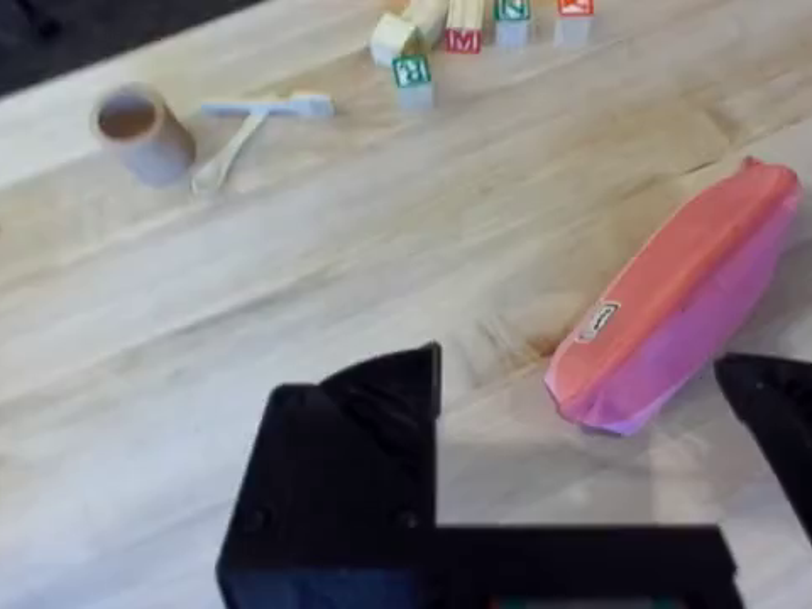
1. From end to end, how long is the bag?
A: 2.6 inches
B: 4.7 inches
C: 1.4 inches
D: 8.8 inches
D
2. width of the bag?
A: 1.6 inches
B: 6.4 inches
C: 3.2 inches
C
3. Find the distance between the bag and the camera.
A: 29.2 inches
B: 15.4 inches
B
